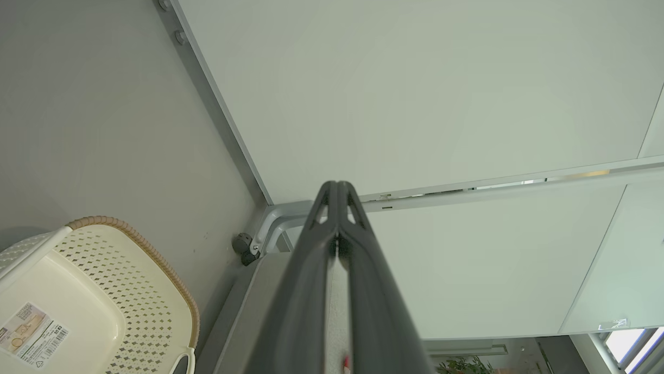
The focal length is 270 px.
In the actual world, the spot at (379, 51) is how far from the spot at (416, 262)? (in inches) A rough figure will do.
31

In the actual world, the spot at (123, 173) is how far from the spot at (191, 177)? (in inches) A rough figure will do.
7

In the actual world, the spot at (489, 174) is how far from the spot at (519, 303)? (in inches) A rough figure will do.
29

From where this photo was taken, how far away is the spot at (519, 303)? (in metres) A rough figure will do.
1.17

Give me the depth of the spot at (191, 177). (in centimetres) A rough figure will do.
70

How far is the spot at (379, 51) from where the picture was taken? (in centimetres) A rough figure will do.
63

